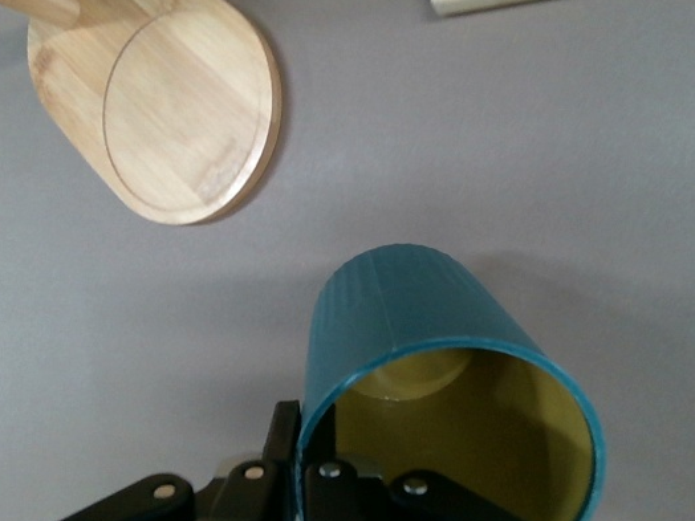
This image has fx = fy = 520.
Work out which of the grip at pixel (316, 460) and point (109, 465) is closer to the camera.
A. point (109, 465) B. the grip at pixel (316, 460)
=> B.
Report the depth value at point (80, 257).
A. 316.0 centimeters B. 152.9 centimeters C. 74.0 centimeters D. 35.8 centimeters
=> D.
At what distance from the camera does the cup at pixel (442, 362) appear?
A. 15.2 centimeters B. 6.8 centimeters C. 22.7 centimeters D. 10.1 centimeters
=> C.
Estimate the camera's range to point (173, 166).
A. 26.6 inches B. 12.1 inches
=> B.
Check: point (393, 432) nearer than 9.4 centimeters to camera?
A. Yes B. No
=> B.
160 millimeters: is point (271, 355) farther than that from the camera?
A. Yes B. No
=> A.
